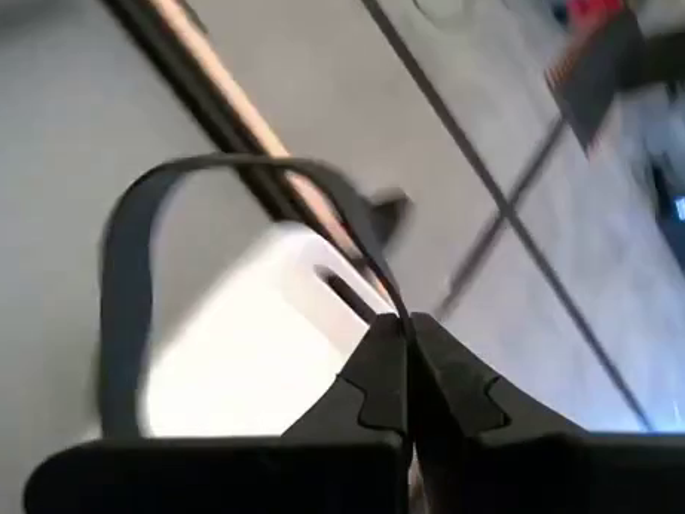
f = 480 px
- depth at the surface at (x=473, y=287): 174 cm.
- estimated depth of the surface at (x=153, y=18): 31 cm.
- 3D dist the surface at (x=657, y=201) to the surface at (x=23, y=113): 339 cm.
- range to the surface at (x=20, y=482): 24 cm.
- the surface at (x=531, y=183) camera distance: 211 cm.
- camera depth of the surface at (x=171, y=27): 31 cm.
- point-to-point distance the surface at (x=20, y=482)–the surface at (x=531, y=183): 217 cm.
